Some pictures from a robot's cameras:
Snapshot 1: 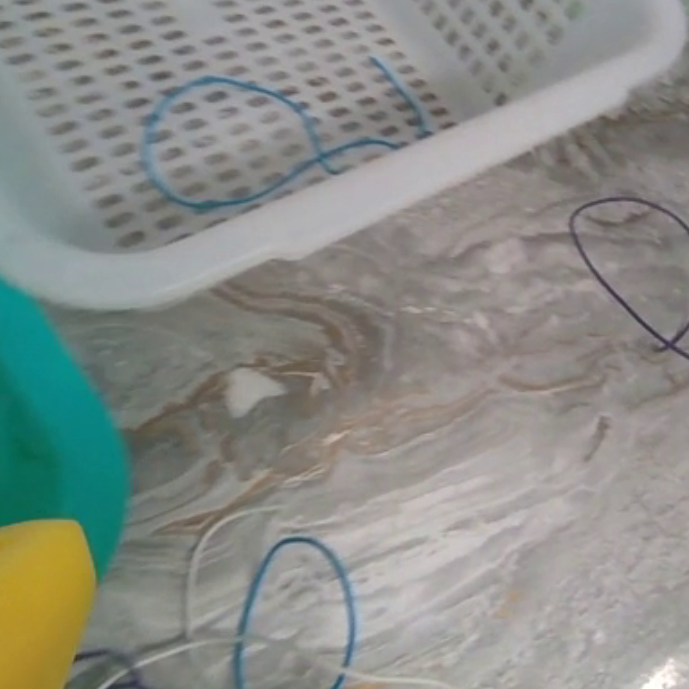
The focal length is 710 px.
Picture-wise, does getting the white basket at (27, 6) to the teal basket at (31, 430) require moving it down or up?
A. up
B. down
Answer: B
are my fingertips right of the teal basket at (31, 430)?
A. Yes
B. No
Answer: A
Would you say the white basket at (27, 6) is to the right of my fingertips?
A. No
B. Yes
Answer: A
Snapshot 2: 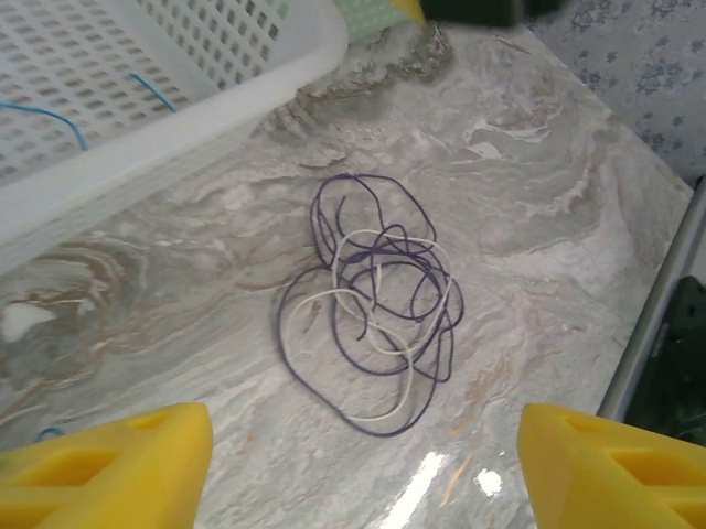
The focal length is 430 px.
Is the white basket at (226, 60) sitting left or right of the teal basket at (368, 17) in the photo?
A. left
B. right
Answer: A
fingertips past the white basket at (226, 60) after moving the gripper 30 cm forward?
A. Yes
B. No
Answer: A
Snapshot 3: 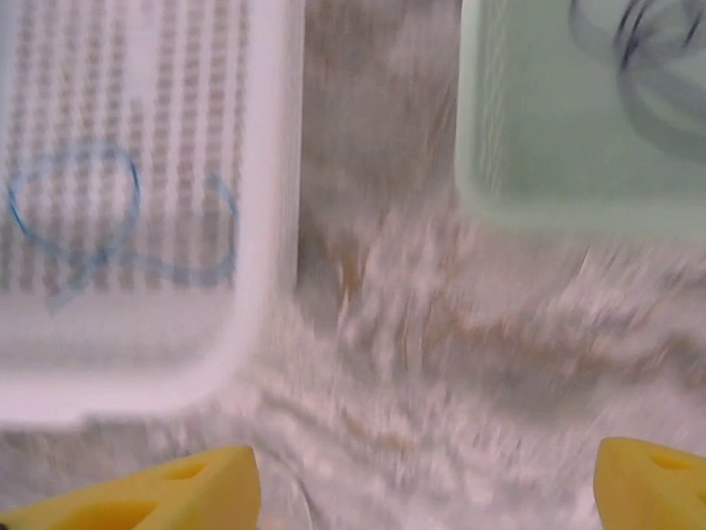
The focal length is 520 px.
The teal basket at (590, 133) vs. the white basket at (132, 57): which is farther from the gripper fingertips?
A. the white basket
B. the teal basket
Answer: A
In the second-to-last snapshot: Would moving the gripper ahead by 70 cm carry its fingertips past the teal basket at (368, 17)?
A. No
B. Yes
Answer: B
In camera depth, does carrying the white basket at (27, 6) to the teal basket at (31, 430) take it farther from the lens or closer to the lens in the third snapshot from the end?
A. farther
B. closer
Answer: B
